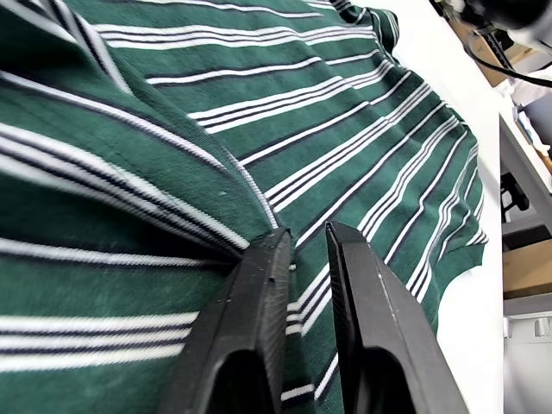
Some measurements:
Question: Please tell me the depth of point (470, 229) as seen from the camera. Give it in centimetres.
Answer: 22.6

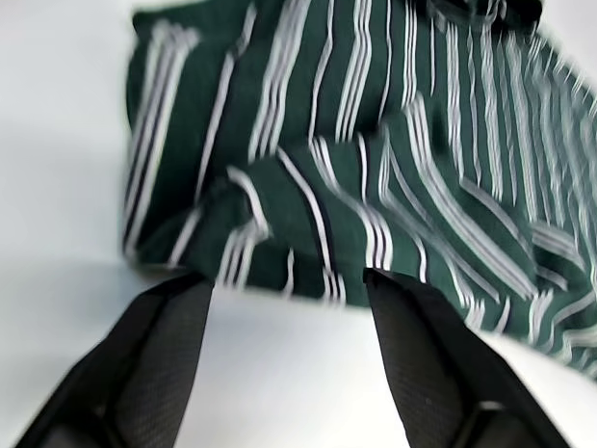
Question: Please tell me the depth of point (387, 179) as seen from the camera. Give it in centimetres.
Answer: 16.3

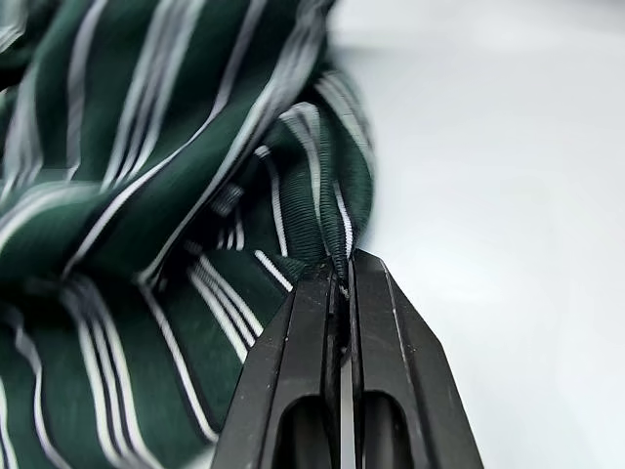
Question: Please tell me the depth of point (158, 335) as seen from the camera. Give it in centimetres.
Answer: 9.7

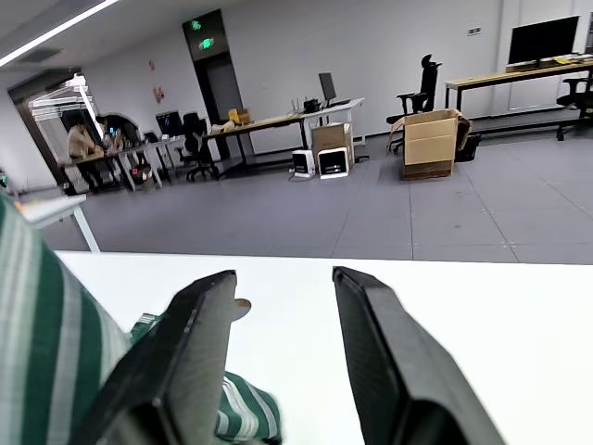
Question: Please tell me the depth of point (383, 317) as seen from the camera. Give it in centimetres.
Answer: 6.6

